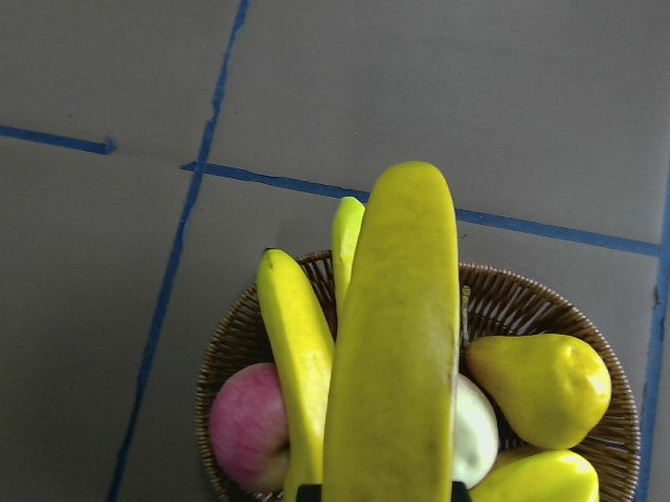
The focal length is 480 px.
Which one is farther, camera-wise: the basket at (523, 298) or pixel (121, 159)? pixel (121, 159)
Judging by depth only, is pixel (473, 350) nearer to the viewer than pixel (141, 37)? yep
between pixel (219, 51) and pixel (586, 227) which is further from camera pixel (219, 51)
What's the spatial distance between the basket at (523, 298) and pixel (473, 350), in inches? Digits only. 2.2
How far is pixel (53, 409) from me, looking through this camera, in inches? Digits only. 16.5
